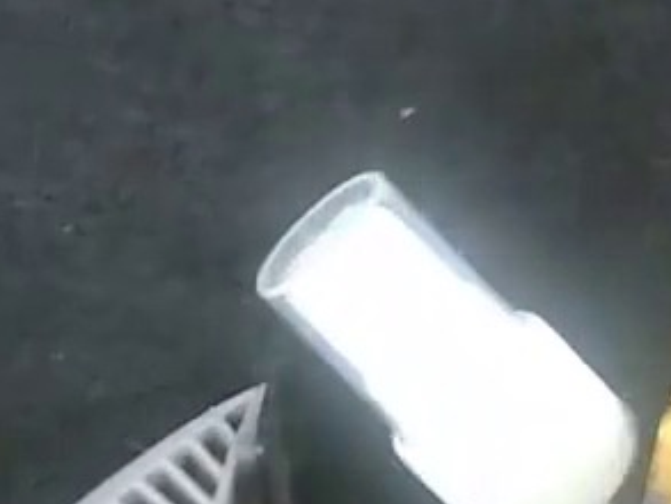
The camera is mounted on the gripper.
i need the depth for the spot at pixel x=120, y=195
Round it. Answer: ~11 centimeters.
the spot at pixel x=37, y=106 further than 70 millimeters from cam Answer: Yes.
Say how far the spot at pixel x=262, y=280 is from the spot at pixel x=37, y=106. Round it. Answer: ~3 centimeters.
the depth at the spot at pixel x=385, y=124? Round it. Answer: ~11 centimeters.
